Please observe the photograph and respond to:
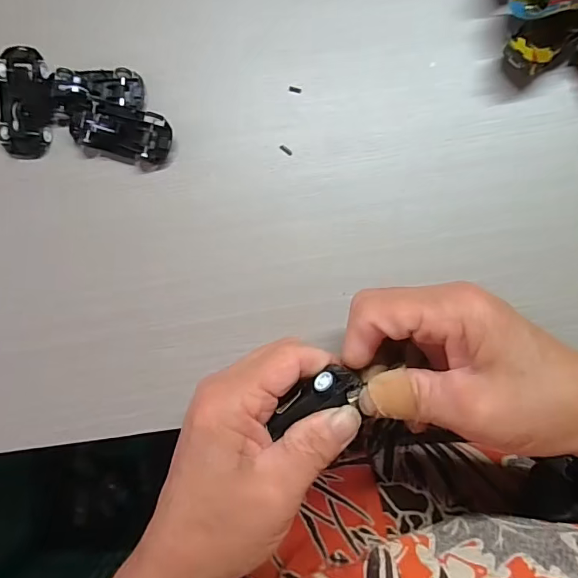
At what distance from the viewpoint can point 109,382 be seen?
0.889 feet

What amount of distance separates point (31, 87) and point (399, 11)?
0.238 meters

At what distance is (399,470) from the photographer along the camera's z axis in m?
0.294

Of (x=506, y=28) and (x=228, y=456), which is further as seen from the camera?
(x=506, y=28)

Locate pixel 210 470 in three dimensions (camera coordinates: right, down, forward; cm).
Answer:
(-3.2, 7.3, 18.9)

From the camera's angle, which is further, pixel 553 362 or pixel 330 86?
pixel 330 86

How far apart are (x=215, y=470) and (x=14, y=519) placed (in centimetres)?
93.6

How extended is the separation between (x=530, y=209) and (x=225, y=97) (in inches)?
7.92

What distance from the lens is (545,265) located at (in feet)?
0.875

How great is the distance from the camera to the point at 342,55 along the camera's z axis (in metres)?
0.280

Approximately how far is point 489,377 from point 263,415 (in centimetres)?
9.6

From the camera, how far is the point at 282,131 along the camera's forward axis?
27.7 cm

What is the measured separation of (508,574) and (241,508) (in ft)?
0.376

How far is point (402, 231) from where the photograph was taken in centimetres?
26.8

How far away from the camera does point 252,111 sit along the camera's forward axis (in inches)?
11.00

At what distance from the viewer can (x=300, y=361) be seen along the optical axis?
0.709ft

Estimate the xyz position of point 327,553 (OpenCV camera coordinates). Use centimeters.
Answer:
(2.2, 15.1, 27.4)

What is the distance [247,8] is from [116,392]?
25.8cm

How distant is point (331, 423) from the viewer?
21.3cm

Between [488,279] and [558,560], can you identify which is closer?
[558,560]

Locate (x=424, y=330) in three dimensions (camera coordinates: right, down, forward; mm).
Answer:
(58, 17, 196)
